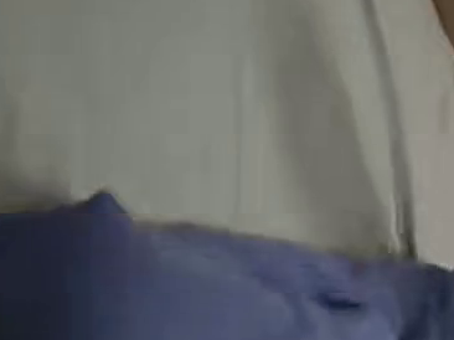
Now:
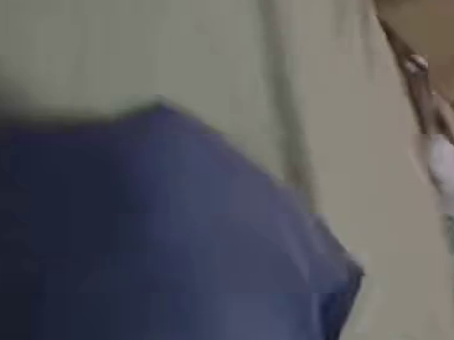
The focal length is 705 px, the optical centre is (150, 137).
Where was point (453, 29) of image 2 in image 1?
out of view
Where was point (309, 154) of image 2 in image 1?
[419, 226]
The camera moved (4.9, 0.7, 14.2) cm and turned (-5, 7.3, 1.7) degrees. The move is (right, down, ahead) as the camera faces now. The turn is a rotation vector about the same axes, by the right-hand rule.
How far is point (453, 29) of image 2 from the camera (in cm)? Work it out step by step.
Same point in image 1: out of view, so can't triangulate
Depth ≈ 90.4 cm
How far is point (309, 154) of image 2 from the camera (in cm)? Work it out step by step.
Same point in image 1: (419, 226)
Lens distortion: too large to triangulate
Depth ≈ 39.4 cm
